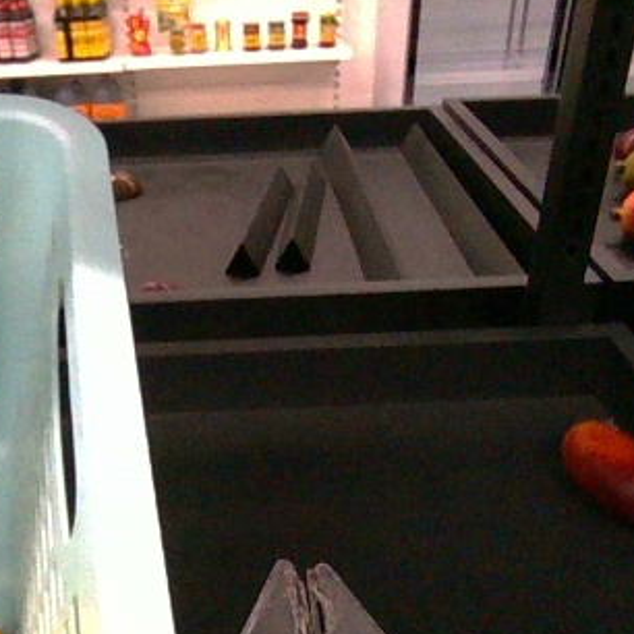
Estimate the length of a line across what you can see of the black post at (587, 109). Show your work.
Real size: about 5.2 cm
Edges: (559, 104), (618, 115)
Apparent size = sqrt((618 - 559)^2 + (115 - 104)^2) = 60 px
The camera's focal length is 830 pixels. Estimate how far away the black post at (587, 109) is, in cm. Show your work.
Depth = focal length * real size / apparent size = 830 * 5.2 / 60 = 71.9 cm
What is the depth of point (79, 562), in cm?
23.7
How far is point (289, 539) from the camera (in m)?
0.686
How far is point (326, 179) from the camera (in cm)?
138.0
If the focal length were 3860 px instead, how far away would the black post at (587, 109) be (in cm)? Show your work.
Depth = focal length * real size / apparent size = 3860 * 5.2 / 60 = 334.5 cm
